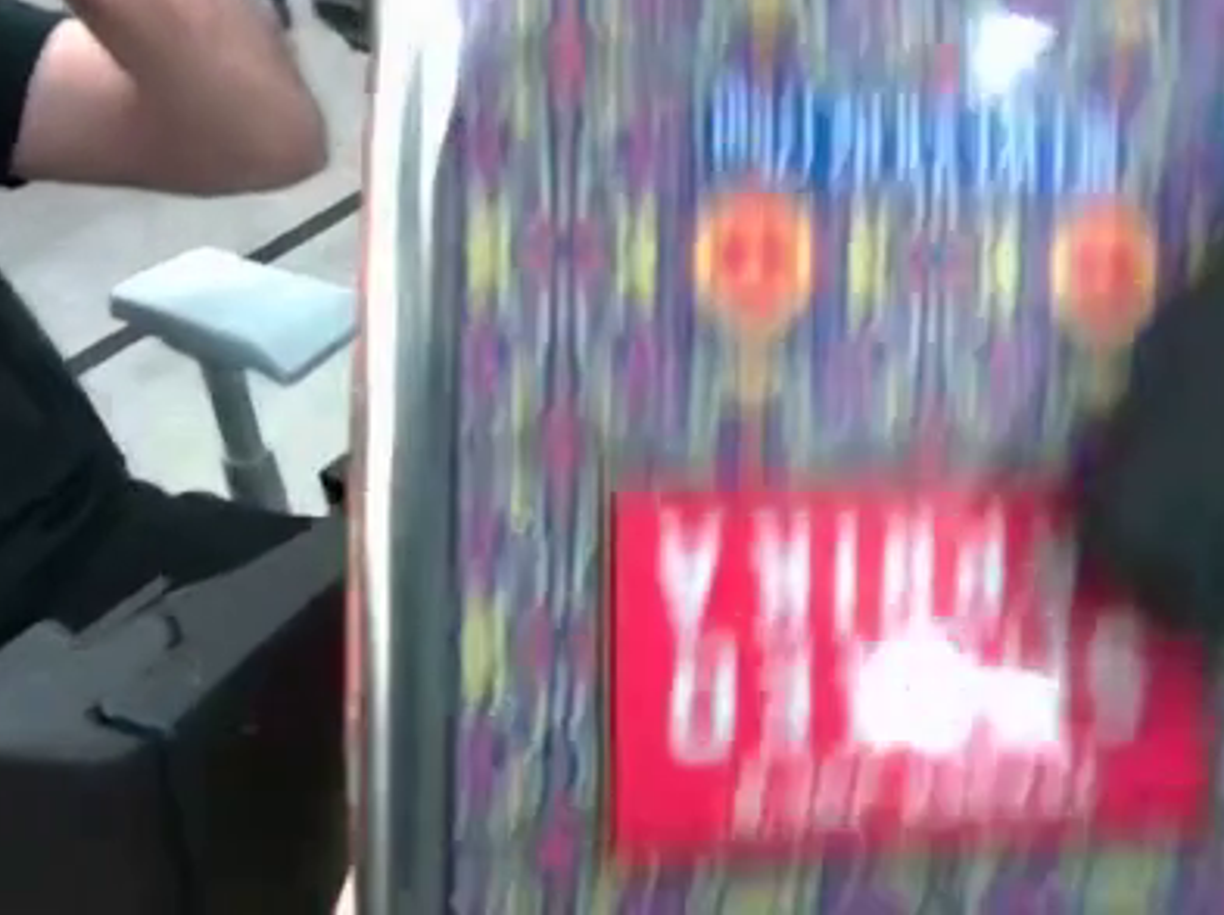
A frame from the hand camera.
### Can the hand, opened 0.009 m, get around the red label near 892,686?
No.

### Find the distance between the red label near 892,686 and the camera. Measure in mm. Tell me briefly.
The red label near 892,686 appears at a camera distance of 63 mm.

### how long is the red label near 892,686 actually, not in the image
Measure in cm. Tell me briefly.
The true length of the red label near 892,686, not its pixel size, is 3.8 cm.

